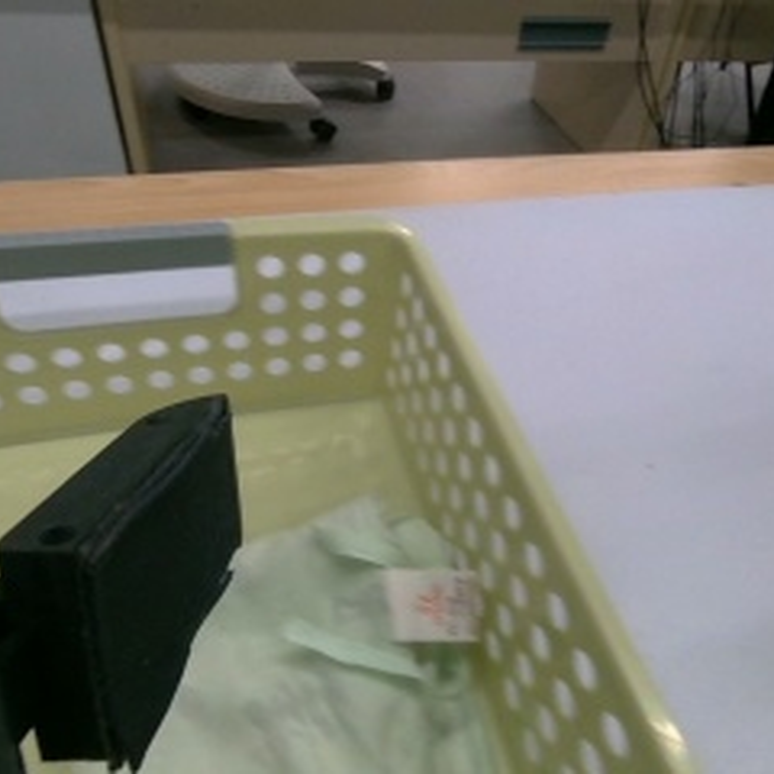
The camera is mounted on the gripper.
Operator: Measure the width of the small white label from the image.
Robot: about 26 mm
